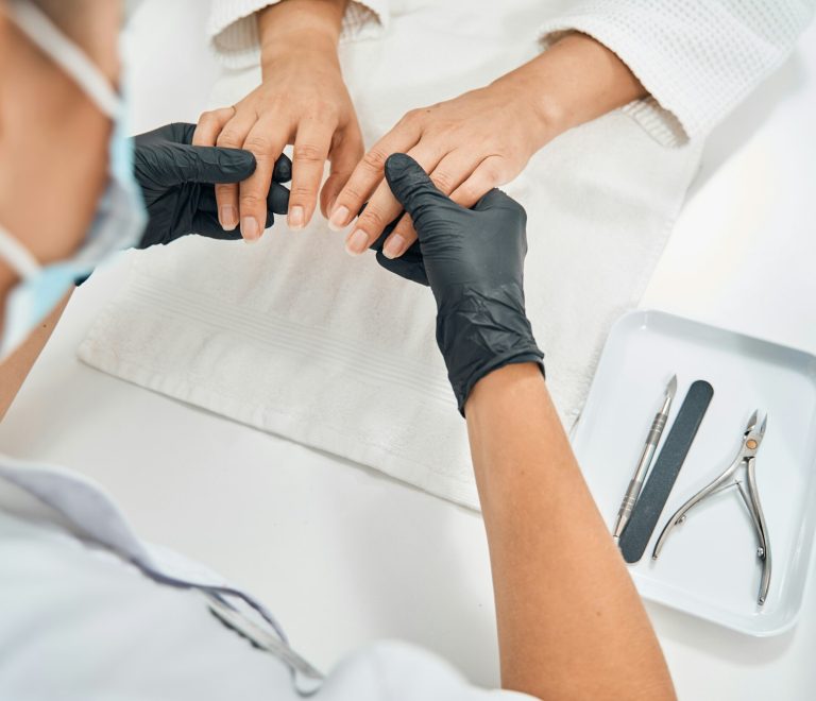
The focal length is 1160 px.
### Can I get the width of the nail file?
about 1.5 centimetres

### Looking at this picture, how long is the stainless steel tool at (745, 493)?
about 12.0 centimetres

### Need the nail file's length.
about 12.6 centimetres

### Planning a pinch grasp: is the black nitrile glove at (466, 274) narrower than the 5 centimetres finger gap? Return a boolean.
false

